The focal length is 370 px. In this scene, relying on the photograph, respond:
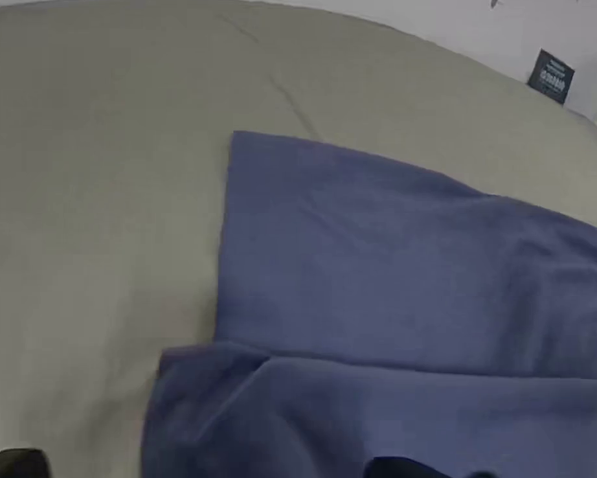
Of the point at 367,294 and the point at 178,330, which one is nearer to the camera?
the point at 178,330

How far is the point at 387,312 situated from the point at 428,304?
0.031 meters

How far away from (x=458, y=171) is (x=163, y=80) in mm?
288

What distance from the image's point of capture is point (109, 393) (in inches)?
5.01

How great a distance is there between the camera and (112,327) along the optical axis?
14.7 cm

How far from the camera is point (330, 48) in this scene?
515 mm

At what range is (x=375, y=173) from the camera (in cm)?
28.3

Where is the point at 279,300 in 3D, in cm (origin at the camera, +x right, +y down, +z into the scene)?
(-0.9, 3.0, 18.2)

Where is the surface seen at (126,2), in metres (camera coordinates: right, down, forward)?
(-0.312, -0.506, 0.607)

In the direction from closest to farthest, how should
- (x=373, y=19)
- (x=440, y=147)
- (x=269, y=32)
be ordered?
(x=440, y=147) < (x=269, y=32) < (x=373, y=19)

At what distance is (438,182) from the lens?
0.990ft

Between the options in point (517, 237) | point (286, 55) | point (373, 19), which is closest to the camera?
point (517, 237)

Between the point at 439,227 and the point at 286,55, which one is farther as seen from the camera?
the point at 286,55

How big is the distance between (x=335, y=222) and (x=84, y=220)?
0.150 meters

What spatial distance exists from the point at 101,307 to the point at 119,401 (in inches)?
1.88

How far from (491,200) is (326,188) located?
0.529 feet

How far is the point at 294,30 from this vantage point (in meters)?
0.563

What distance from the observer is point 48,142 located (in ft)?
0.743

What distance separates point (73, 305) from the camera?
0.148 meters

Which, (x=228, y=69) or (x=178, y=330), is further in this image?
(x=228, y=69)

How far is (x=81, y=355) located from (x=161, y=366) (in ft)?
0.122

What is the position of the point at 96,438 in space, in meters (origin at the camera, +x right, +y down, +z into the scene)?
(-0.077, 0.078, 0.114)

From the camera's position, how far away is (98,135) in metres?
0.242
